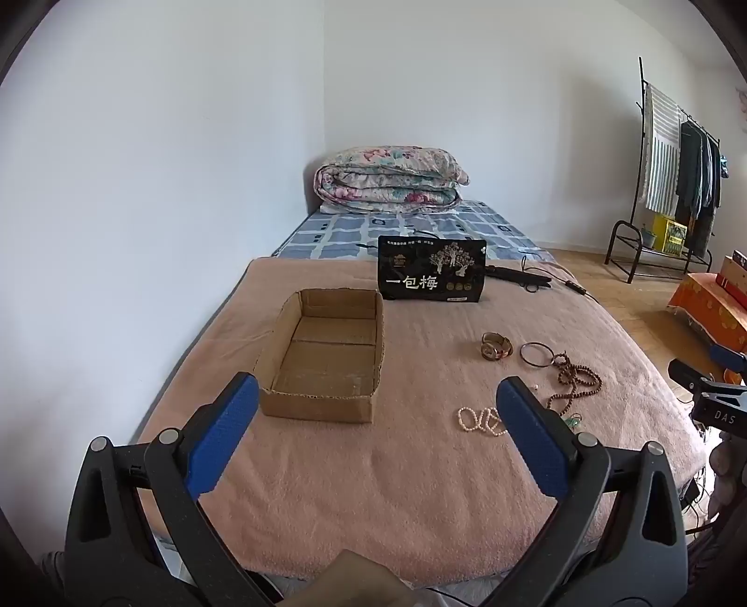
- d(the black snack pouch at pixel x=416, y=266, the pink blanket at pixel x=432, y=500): 459 mm
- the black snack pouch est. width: 136 mm
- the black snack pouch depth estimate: 613 mm
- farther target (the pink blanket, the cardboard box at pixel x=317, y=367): the cardboard box
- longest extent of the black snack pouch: 236 mm
